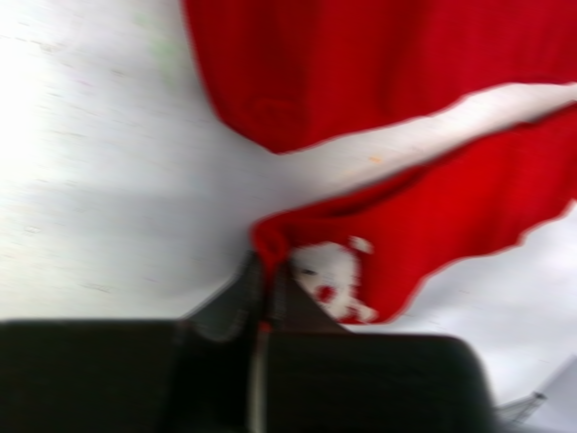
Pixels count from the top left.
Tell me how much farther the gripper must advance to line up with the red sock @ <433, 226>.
About 27 mm.
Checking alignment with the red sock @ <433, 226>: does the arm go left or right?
Right, that's it.
